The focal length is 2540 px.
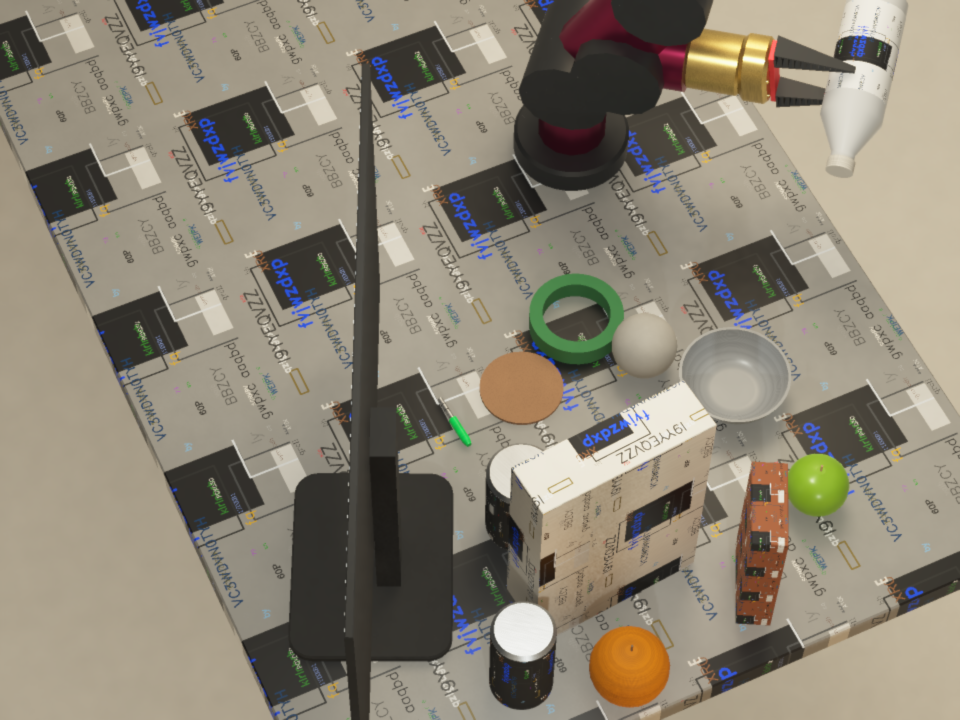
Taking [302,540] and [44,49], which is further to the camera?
[44,49]

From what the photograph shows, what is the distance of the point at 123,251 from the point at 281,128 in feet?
0.811

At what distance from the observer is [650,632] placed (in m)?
2.580

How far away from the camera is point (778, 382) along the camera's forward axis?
9.145ft

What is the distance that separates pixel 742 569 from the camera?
259.3 cm

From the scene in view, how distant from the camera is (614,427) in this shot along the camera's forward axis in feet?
8.010

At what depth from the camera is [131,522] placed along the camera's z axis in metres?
3.432

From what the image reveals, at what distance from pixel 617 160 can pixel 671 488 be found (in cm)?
55.9

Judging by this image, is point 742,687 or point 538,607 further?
point 742,687

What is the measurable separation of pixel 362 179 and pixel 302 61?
69.6 cm

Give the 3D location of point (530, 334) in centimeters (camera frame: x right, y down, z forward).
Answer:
(5.6, -2.8, 283.9)

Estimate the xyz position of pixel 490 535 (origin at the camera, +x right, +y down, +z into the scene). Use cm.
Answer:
(1.1, 18.6, 269.1)

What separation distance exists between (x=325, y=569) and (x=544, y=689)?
0.894 feet

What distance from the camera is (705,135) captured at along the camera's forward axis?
9.810 feet

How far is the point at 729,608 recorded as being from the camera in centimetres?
265.8

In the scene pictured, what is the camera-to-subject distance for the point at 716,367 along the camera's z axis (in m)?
2.813

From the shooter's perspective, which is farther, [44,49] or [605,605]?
[44,49]

